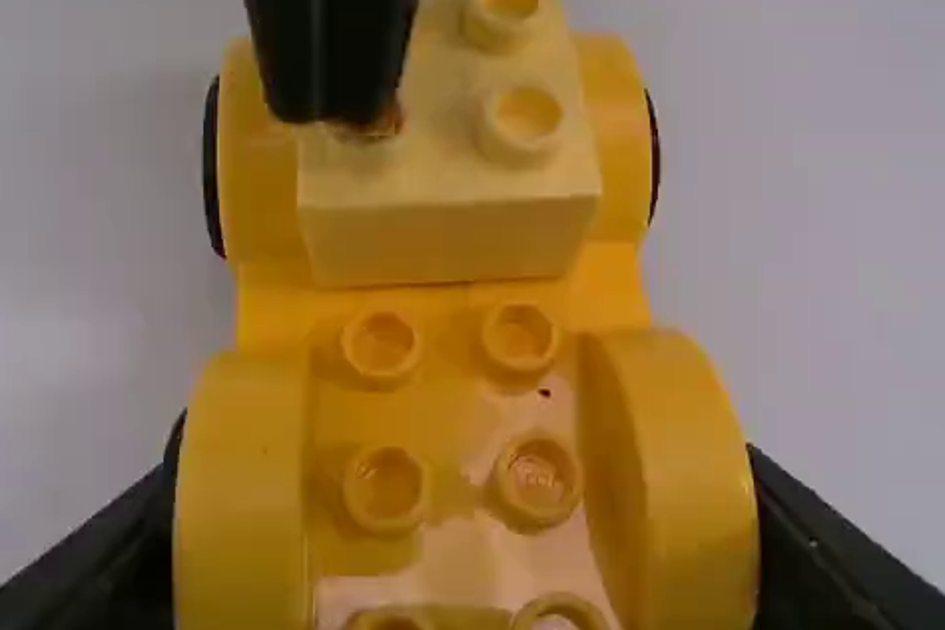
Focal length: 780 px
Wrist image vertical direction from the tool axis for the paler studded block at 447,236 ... Up.
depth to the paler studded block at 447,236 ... 8 cm.
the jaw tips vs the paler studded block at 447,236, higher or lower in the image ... Lower.
